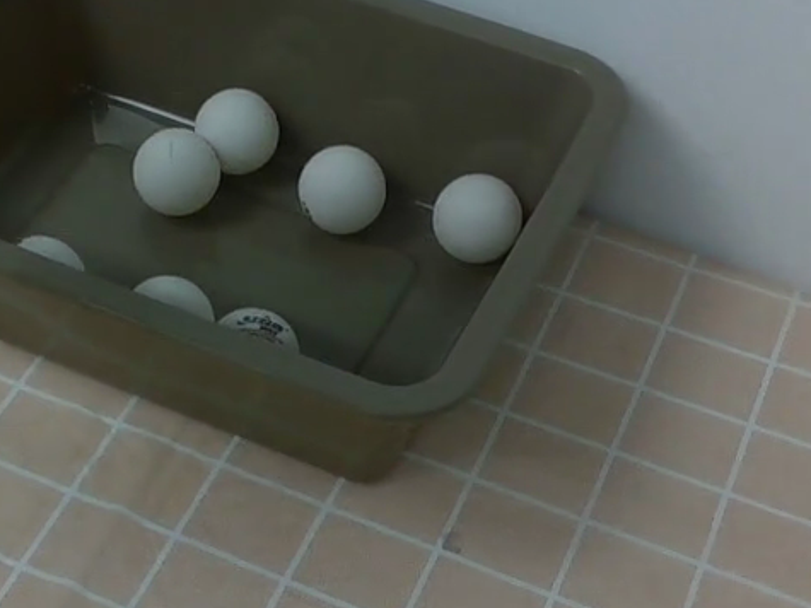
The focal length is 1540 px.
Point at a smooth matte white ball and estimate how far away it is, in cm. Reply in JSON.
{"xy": [475, 207], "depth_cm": 68.7}
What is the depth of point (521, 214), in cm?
70.3
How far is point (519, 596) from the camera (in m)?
0.60
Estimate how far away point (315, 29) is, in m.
0.71
